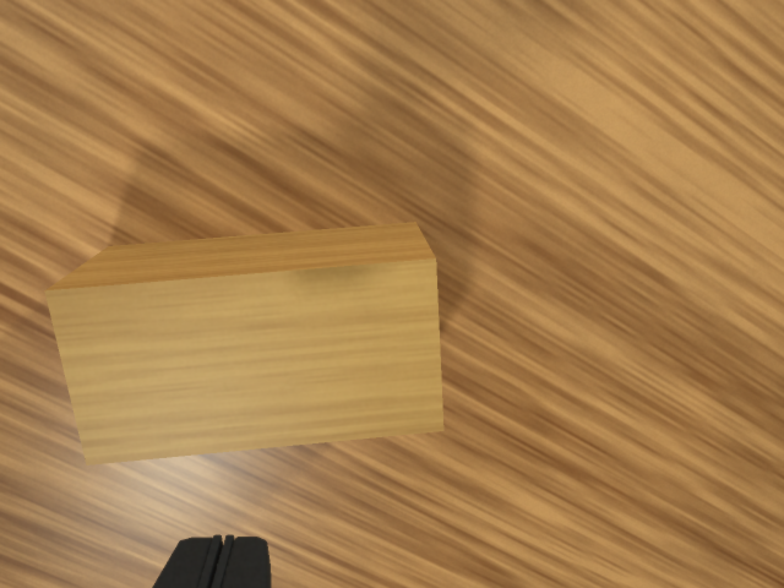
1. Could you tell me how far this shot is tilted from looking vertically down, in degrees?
18°.
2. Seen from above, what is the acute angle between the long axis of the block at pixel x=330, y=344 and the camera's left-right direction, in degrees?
4°.
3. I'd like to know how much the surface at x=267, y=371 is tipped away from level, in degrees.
0°.
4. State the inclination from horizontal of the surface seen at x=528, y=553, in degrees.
0°.
